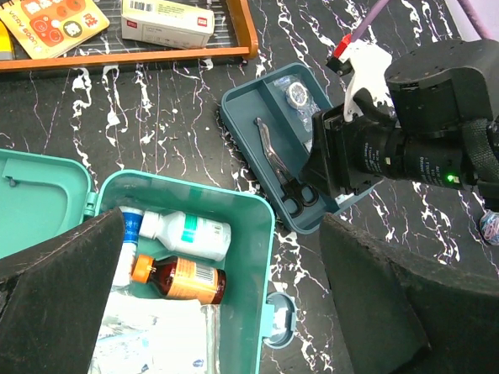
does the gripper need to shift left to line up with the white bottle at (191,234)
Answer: Yes
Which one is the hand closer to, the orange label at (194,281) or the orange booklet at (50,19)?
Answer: The orange label
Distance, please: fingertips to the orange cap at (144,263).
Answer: ~0.226m
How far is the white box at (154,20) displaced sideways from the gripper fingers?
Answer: Left: 0.084m
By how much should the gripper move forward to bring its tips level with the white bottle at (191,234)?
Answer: ~0.101m
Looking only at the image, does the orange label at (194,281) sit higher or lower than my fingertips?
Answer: Lower
